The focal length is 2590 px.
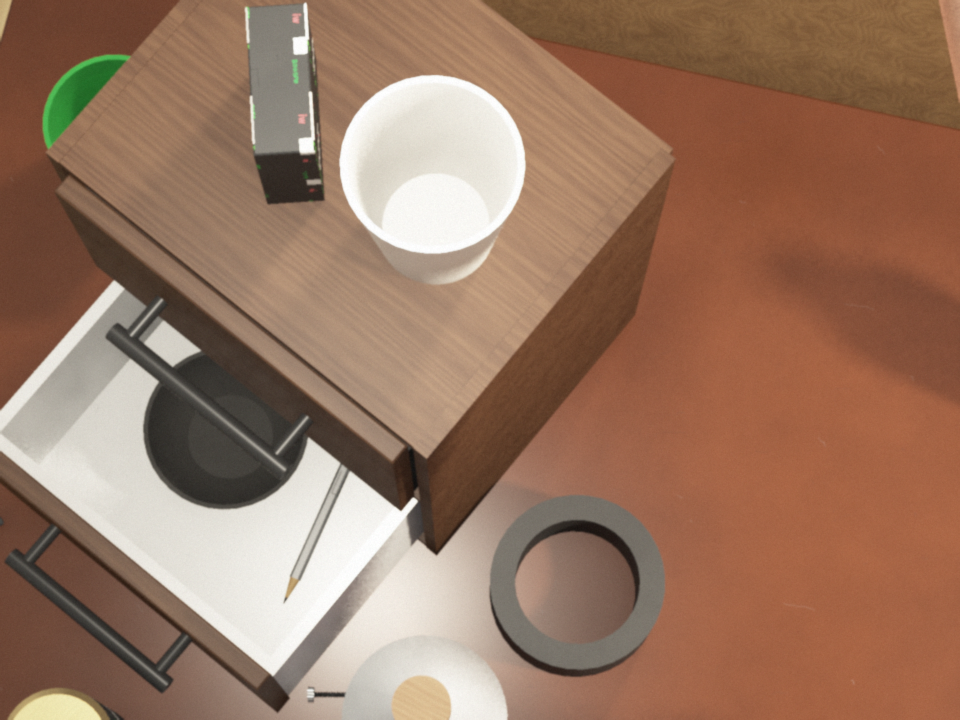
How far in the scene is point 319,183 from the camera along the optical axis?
1.288m

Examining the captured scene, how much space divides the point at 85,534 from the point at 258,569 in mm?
175

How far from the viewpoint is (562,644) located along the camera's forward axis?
5.134 feet

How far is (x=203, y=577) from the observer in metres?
1.610

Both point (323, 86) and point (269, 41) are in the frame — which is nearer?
point (269, 41)

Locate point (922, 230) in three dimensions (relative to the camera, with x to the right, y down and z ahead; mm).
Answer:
(286, -84, 1671)

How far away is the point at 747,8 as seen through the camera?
2181 mm

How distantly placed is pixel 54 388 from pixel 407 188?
12.89 inches

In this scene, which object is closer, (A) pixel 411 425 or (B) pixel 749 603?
(A) pixel 411 425

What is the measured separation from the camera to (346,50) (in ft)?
4.385

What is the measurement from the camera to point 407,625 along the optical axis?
1.615 meters

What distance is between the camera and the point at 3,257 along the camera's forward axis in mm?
1666

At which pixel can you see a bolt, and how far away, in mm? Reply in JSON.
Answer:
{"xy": [323, 694], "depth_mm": 1600}

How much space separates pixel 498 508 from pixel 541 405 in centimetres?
10.3

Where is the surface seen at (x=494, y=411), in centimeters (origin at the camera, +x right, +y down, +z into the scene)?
(0.8, 2.8, 138.9)

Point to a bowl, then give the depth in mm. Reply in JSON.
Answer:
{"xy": [206, 451], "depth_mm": 1623}

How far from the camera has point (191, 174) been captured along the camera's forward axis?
4.337 ft

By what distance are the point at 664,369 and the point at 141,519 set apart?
34.4cm

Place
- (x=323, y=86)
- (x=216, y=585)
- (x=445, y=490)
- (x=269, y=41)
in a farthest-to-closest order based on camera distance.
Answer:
(x=216, y=585) > (x=445, y=490) > (x=323, y=86) > (x=269, y=41)
